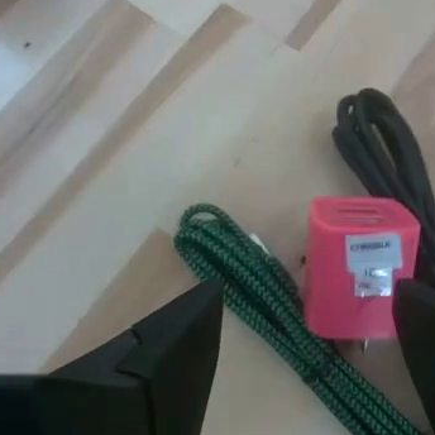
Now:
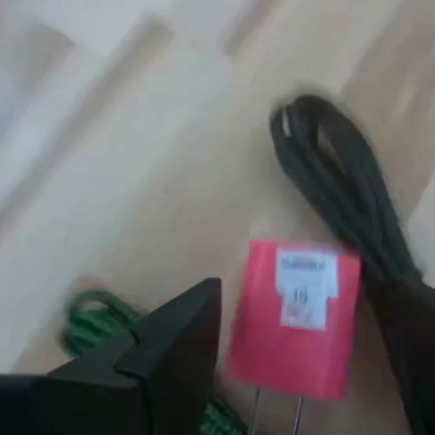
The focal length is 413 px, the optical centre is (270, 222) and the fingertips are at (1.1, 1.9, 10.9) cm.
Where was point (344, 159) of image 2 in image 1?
[396, 149]
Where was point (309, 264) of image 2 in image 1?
[375, 245]
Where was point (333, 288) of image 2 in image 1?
[397, 260]
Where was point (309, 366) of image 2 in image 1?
[377, 322]
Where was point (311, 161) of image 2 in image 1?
[371, 148]
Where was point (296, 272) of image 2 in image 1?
[364, 252]
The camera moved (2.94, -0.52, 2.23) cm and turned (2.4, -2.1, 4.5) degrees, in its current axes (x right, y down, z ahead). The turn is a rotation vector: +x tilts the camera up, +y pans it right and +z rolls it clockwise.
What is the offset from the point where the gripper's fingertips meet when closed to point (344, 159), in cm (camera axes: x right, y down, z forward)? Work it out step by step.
In image 1: (396, 149)
Lens distortion: small
With the camera's turn undone = (396, 149) rotated by (-2.4, 2.1, -4.5) degrees = (406, 156)
Parallax in x = 406 − 344 = 62 px
Pixels from centre = 406 − 270 = 136 px
Depth = (focal length × move right − pixels from centre × move ahead) ÷ parallax = (413 × 2.94 − 136 × 2.23) ÷ 62 = (1214.22 − 303.28) ÷ 62 = 910.94 ÷ 62 = 14.7 cm
Right of the camera = (x − centre x) × depth ÷ focal length = (344 − 270) × 14.7 ÷ 413 = 2.6 cm
Down from the camera = (y − centre y) × depth ÷ focal length = (159 − 222) × 14.7 ÷ 413 = -2.2 cm
From the fingertips = (right, down, depth) − fingertips = (2.6, -2.2, 14.7) − (1.1, 1.9, 10.9) = (1.5, -4.1, 3.8) cm
Between the fingers? no
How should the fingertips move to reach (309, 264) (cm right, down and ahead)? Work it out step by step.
In image 1: (375, 245)
Lens distortion: small
With the camera's turn undone = (375, 245) rotated by (-2.4, 2.1, -4.5) degrees = (394, 254)
Parallax in x = 394 − 309 = 85 px
Pixels from centre = 394 − 270 = 124 px
Depth = (focal length × move right − pixels from centre × move ahead) ÷ parallax = (413 × 2.94 − 124 × 2.23) ÷ 85 = (1214.22 − 276.52) ÷ 85 = 937.7 ÷ 85 = 11.0 cm
Right of the camera = (x − centre x) × depth ÷ focal length = (309 − 270) × 11.0 ÷ 413 = 1.0 cm
Down from the camera = (y − centre y) × depth ÷ focal length = (264 − 222) × 11.0 ÷ 413 = 1.1 cm
From the fingertips = (right, down, depth) − fingertips = (1.0, 1.1, 11.0) − (1.1, 1.9, 10.9) = (-0.1, -0.8, 0.1) cm
Between the fingers? yes
